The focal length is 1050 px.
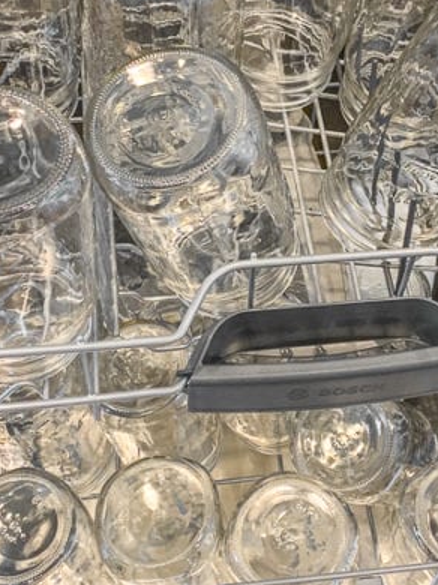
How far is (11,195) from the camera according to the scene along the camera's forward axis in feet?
1.96

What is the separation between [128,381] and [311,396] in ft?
1.12

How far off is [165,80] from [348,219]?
181mm

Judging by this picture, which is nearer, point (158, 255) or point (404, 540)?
point (158, 255)

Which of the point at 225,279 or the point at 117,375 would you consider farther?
the point at 117,375

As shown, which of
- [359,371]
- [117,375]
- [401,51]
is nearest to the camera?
[359,371]

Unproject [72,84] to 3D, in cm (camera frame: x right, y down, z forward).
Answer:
(-11, -16, 80)

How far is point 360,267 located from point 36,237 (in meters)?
0.36

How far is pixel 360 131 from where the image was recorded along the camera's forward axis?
0.74 m

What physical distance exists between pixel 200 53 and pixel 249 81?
90 mm

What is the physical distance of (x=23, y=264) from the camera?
66 cm

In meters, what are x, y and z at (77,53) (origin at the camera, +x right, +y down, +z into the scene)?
(-0.11, -0.19, 0.81)

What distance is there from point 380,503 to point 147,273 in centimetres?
29

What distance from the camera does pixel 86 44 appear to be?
0.75 metres

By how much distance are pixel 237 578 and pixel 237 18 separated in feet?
1.42

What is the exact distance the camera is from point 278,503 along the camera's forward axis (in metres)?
0.86

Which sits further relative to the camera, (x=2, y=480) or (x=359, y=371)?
(x=2, y=480)

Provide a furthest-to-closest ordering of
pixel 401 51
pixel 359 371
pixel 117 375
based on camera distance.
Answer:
pixel 117 375 → pixel 401 51 → pixel 359 371

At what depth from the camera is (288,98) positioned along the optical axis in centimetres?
81

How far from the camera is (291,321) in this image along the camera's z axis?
0.61 meters

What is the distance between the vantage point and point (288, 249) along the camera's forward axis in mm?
732

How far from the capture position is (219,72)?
2.14 feet

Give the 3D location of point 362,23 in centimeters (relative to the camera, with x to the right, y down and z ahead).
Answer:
(11, -21, 78)
